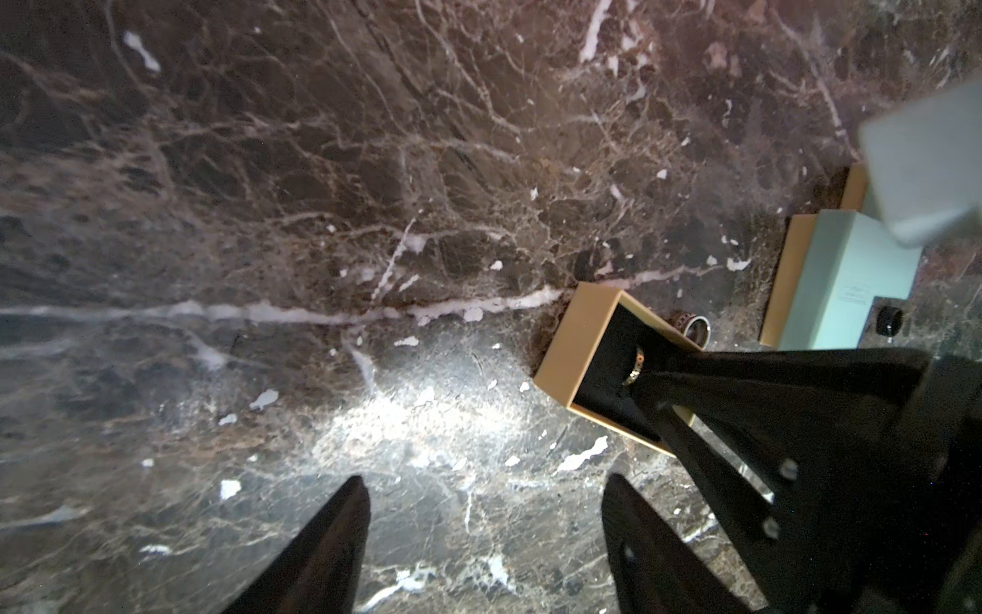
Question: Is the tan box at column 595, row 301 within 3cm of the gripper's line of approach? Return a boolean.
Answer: False

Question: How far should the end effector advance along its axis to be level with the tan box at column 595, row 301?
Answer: ~6.8cm.

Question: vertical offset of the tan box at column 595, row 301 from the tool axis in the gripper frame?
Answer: Up 2.0cm.

